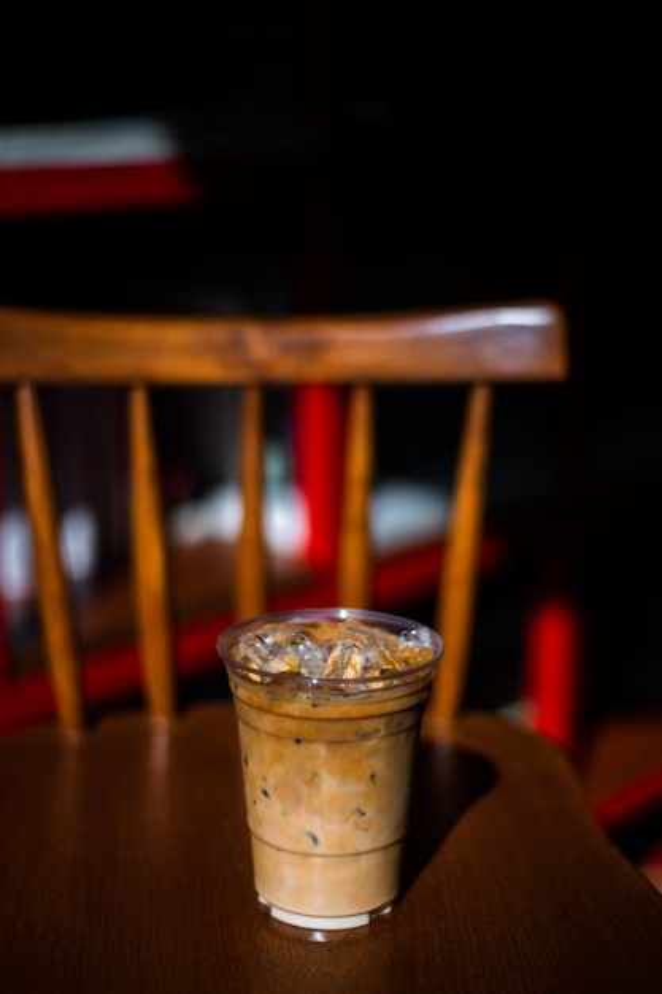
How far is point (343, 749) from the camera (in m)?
0.59
